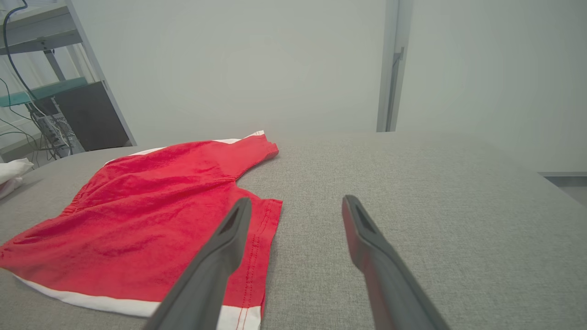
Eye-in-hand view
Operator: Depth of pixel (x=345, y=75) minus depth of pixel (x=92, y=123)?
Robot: approximately -77.4 centimetres
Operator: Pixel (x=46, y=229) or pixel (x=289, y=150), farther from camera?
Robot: pixel (x=289, y=150)
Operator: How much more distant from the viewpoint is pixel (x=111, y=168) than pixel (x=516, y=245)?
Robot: approximately 12.6 centimetres
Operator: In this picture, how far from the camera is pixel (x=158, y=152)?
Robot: approximately 39.0 centimetres
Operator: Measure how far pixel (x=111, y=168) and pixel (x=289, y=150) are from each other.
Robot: approximately 28.5 centimetres
